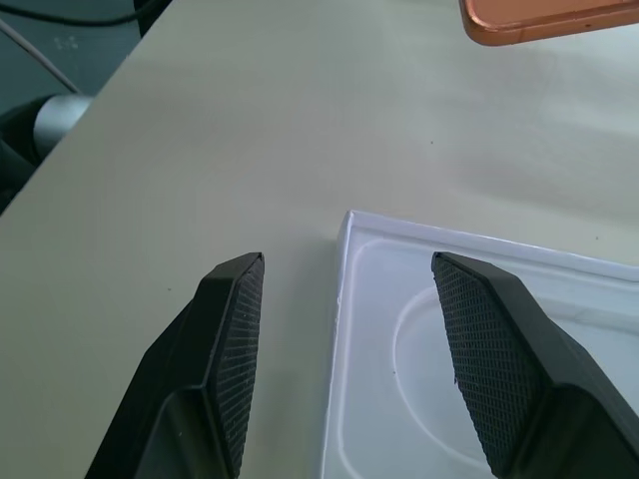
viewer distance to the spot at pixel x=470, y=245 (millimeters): 161
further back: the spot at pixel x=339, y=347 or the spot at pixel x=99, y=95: spot at pixel x=99, y=95
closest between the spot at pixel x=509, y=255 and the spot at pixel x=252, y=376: spot at pixel x=252, y=376
